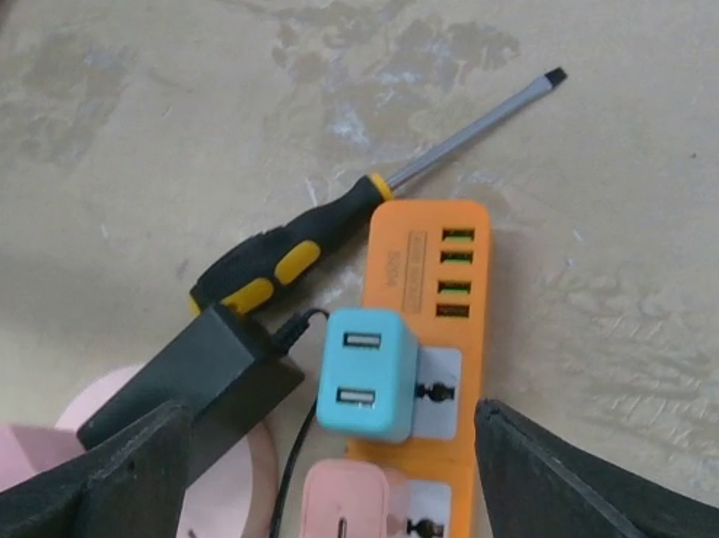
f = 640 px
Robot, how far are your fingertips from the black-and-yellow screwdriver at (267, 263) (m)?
approx. 0.135 metres
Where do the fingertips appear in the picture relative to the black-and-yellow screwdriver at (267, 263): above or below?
below
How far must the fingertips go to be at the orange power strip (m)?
approx. 0.125 metres
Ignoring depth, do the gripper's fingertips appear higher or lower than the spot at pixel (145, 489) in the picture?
higher
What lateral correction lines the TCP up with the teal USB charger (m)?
0.010 metres right
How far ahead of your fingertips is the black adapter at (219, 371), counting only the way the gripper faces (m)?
approx. 0.050 metres
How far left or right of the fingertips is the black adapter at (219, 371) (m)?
0.039 metres left
